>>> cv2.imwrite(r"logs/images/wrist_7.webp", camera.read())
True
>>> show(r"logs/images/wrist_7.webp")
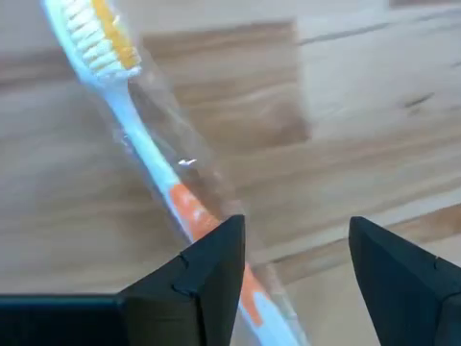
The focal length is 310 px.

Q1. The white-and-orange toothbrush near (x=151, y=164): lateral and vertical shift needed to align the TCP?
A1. Correction is 1.8in to the left and 1.0in up.

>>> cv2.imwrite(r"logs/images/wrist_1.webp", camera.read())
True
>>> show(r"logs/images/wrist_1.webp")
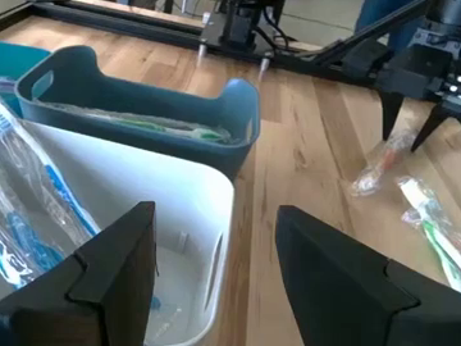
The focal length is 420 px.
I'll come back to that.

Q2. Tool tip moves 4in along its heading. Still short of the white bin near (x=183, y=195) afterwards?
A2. Yes.

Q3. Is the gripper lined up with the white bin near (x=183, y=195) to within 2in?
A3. No.

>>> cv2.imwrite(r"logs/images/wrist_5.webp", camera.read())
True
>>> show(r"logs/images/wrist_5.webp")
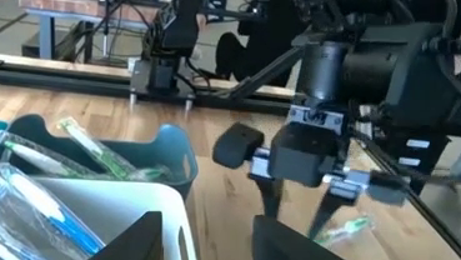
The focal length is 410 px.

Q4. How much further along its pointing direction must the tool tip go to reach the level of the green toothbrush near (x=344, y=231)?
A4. 13.3in or so.

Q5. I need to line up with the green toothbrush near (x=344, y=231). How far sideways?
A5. Maybe 7.7in to the right.

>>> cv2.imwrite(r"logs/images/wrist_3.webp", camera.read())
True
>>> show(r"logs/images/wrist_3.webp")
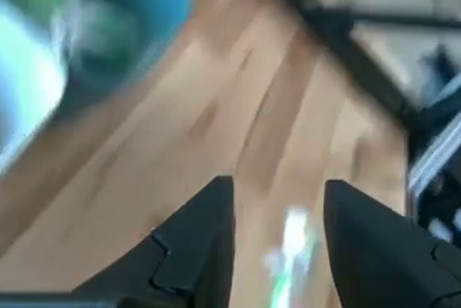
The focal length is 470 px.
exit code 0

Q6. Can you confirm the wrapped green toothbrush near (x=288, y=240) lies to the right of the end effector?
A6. Yes.

